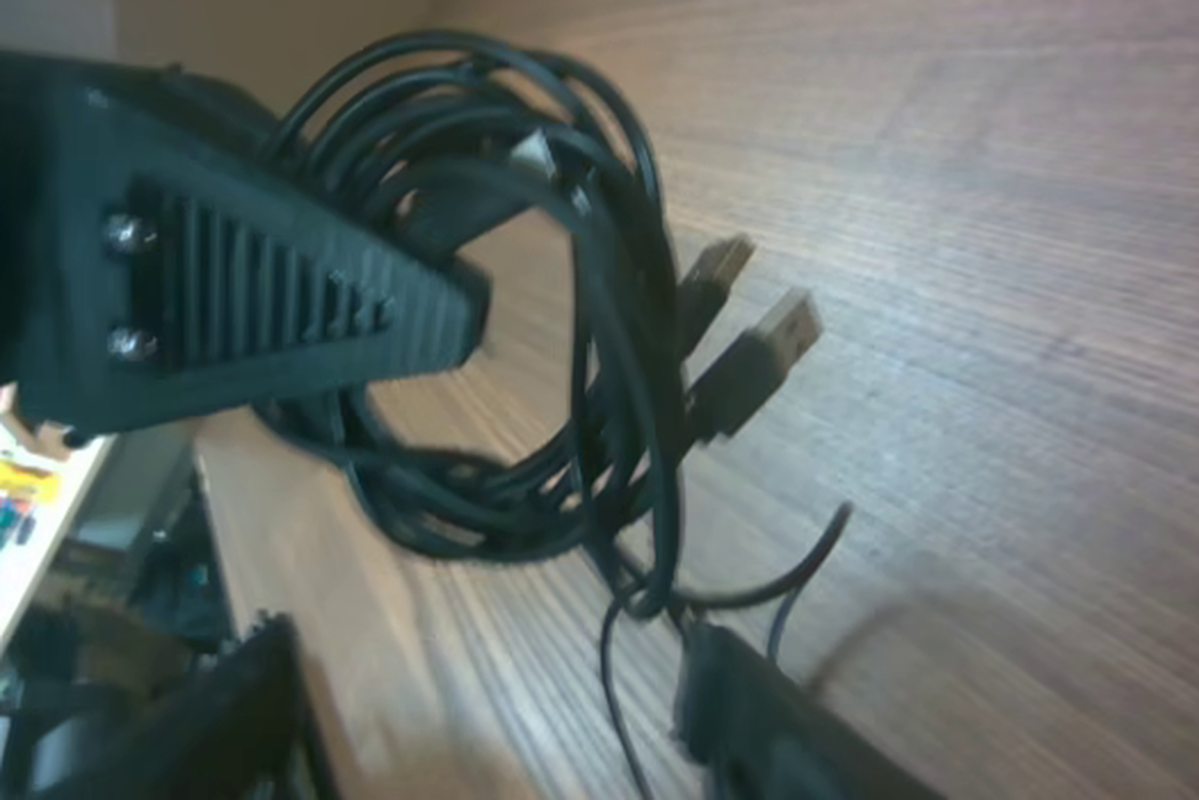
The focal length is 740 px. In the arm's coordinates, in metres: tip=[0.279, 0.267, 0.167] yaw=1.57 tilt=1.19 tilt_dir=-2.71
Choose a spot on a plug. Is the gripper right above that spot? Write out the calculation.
Plug: pixel (745, 376)
Going straight down, the gripper lands at: (979, 767)
Error right in the image ≈ 0.018 m (measured parallel to the ground, though from here the point appears left of the landing spot)
Error up in the image ≈ 0.056 m
Image right, in the arm's axes = (cos(yaw), sin(yaw)) = (cos(1.57), sin(1.57)) = (0.001, 1.000)
Image up, in the arm's axes = (-sin(yaw), cos(yaw)) = (-1.000, 0.001)
Move = error right × image right + error up × image up = 0.018 × (0.001, 1.000) + 0.056 × (-1.000, 0.001) = (-0.056, 0.018) m
Goal = tip + move = (0.279, 0.267) + (-0.056, 0.018) = (0.223, 0.285) m
Length of the move = √((-0.056)² + 0.018²) = 0.059 m
Lined up (within 0.02 m)? 0.059 ≥ 0.02, so no
